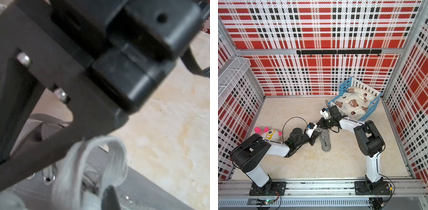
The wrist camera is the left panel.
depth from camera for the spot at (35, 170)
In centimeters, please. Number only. 7.8
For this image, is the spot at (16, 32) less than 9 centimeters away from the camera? yes
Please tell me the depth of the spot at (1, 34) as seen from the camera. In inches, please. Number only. 2.6
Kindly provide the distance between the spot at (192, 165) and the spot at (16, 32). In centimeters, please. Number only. 22.9
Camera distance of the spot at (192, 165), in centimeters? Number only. 21.8
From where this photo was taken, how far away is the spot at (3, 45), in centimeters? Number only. 6.5
